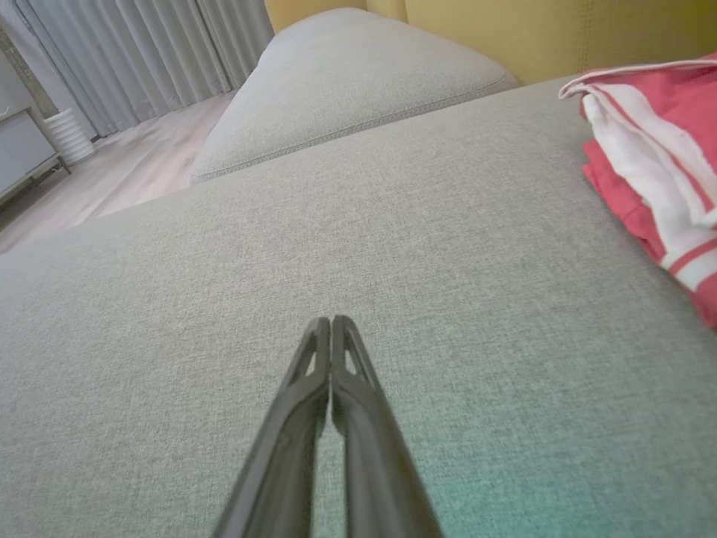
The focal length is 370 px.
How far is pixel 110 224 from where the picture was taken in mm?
365

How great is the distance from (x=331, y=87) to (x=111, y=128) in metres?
3.667

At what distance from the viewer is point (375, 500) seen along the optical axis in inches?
2.17

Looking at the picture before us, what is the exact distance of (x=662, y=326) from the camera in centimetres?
14.7

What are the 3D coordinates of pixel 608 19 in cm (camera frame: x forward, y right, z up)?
(47.4, 29.8, 29.7)

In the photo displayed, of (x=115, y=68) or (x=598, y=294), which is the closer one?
(x=598, y=294)

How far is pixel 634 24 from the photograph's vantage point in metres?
0.467

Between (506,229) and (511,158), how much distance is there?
82 mm

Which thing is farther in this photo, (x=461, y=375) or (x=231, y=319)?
(x=231, y=319)

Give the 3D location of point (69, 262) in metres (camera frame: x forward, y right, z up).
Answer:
(0.312, -0.262, 0.007)

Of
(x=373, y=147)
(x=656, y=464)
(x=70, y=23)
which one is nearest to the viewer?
(x=656, y=464)

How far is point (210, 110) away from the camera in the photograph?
9.341 feet

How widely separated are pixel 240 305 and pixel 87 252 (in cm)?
21.7

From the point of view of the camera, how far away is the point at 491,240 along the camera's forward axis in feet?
0.659

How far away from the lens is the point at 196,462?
0.468 feet

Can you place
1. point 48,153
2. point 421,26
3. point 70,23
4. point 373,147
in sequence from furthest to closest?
point 70,23 > point 48,153 > point 421,26 > point 373,147

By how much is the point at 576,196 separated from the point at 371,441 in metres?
0.203

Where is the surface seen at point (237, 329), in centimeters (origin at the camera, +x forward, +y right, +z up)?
(19.0, -6.5, -3.2)

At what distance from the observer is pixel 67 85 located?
3.080m

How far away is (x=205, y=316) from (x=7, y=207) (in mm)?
3015

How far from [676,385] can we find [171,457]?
0.643 feet

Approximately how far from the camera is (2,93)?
2.404 meters

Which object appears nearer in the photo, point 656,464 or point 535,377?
point 656,464
